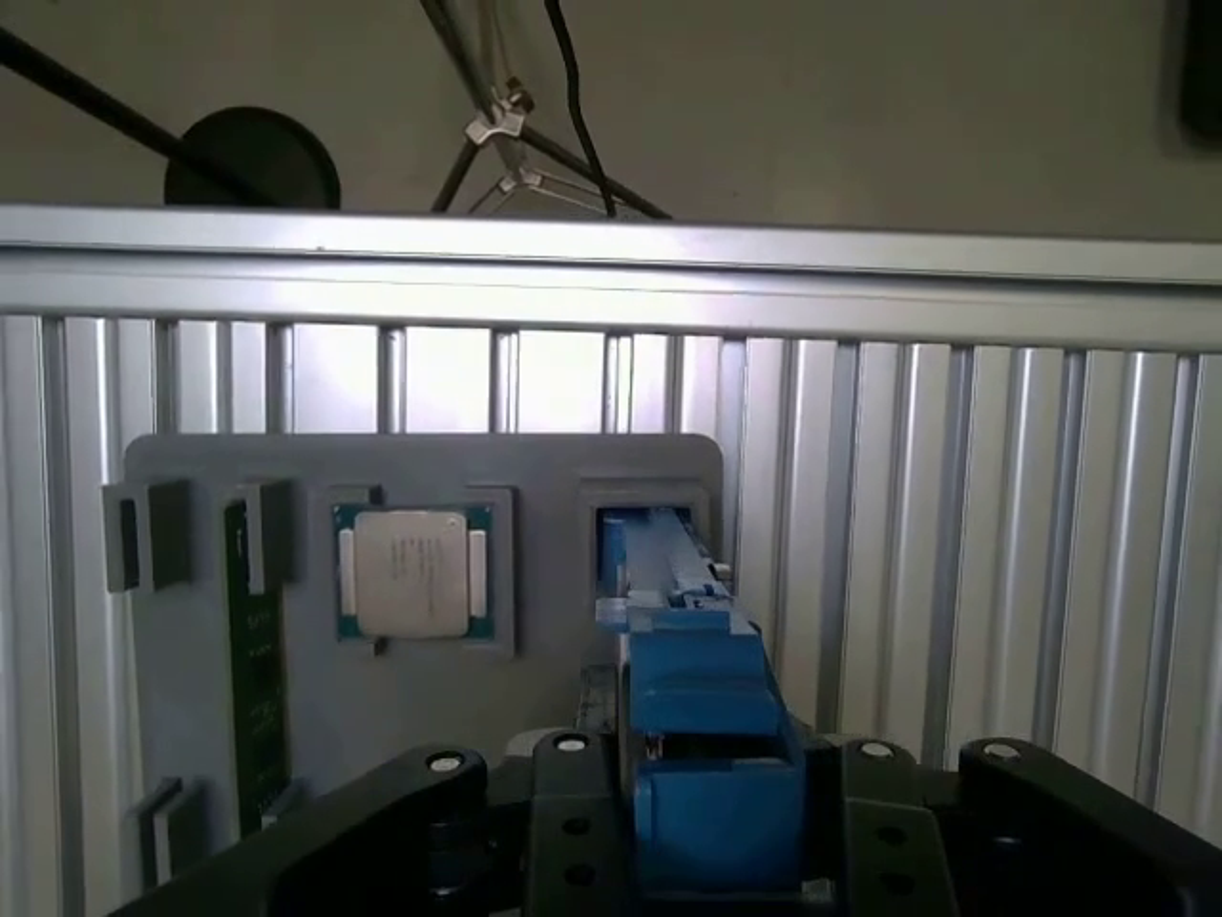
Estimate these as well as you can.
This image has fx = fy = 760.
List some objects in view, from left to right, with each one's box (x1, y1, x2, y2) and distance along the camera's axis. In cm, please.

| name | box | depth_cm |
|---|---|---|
| gray plastic tray | [105, 434, 722, 850] | 26.4 |
| green RAM module | [223, 502, 290, 837] | 24.8 |
| silver CPU chip | [340, 510, 470, 638] | 24.6 |
| tripod stand | [420, 0, 670, 220] | 71.6 |

